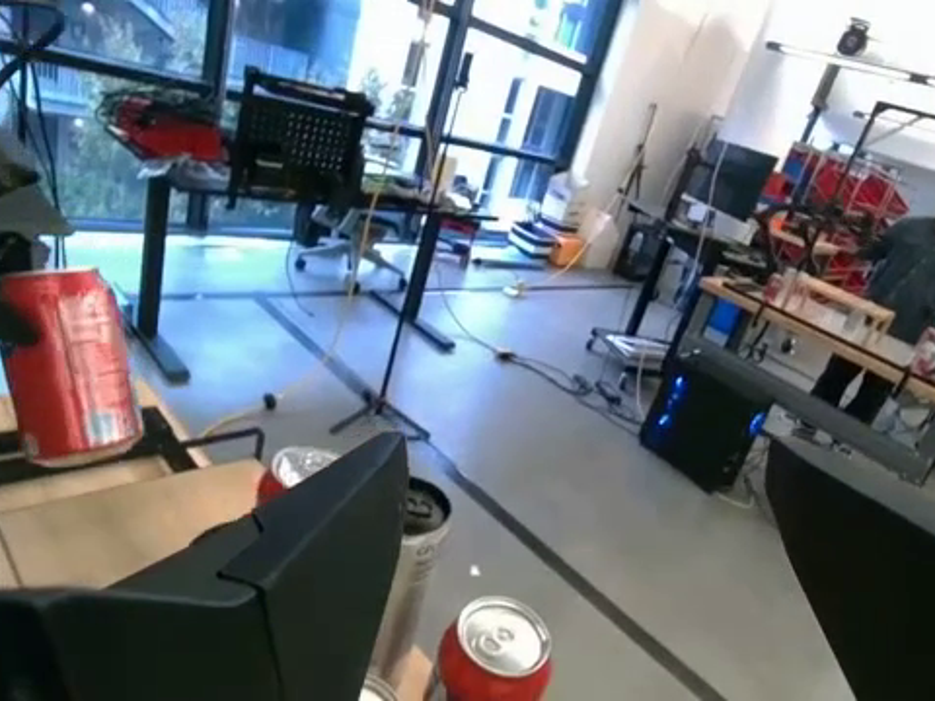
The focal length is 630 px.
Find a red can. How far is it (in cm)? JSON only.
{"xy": [71, 386], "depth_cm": 38.4}
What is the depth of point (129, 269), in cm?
299.7
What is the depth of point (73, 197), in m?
3.241
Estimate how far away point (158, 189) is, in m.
2.369
